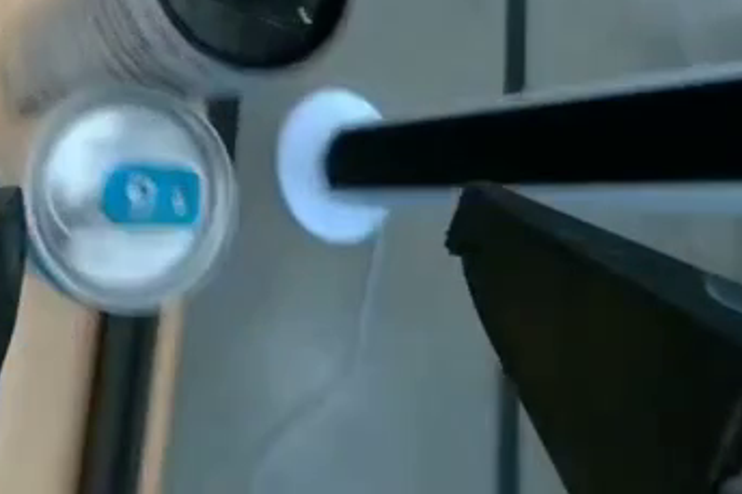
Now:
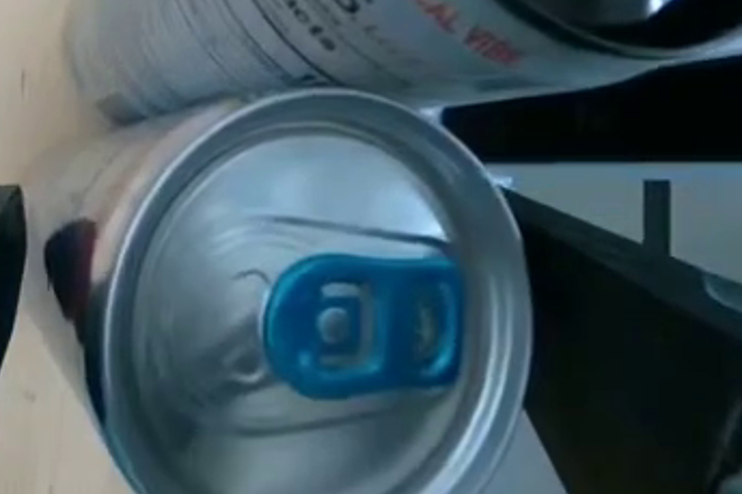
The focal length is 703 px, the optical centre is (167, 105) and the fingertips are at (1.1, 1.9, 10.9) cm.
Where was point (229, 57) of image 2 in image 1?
[94, 70]
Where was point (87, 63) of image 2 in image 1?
[14, 77]
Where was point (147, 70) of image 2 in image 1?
[52, 80]
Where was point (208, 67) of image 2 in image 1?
[84, 76]
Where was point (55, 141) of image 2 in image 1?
out of view
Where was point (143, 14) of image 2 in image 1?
[52, 48]
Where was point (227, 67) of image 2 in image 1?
[93, 75]
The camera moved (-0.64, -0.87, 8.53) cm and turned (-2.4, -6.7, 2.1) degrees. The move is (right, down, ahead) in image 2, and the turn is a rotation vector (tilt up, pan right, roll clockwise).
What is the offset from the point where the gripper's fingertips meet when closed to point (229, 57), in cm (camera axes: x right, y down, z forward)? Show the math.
Match in image 1: (94, 70)
Lens distortion: small
Corrected for the turn = (94, 70) rotated by (2.4, 6.7, -2.1) degrees = (175, 42)
Shift in x = 175 - 229 = -54 px
Pixels from centre = 175 - 167 = 8 px
Depth = (focal length * move right - pixels from centre * move ahead) / shift = (703 * (-0.64) - 8 * 8.53) / (-54) = (-449.92 - 68.24) / (-54) = -518.16 / (-54) = 9.6 cm
Right of the camera = (x - centre x) * depth / focal length = (229 - 167) * 9.6 / 703 = 0.8 cm
Down from the camera = (y - centre y) * depth / focal length = (57 - 105) * 9.6 / 703 = -0.7 cm
From the fingertips = (right, down, depth) - fingertips = (0.8, -0.7, 9.6) - (1.1, 1.9, 10.9) = (-0.3, -2.6, -1.3) cm
Between the fingers? no
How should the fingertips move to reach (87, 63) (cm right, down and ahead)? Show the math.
Match in image 1: (14, 77)
Lens distortion: small, but the point shifts too little to triangulate reliably
Depth by eye ~ 17.5 cm
Right of the camera = (x - centre x) * depth / focal length = (87 - 167) * 17.5 / 703 = -2.0 cm
Down from the camera = (y - centre y) * depth / focal length = (63 - 105) * 17.5 / 703 = -1.0 cm
From the fingertips = (right, down, depth) - fingertips = (-2.0, -1.0, 17.5) - (1.1, 1.9, 10.9) = (-3.1, -2.9, 6.6) cm
Between the fingers? no
